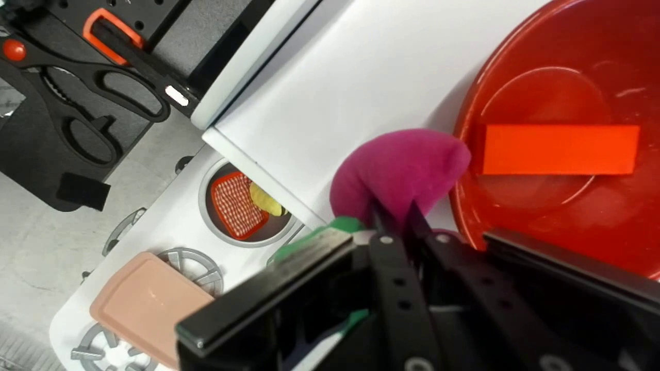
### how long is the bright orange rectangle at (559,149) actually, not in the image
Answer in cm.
8.1 cm

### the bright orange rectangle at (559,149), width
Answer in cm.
2.6 cm

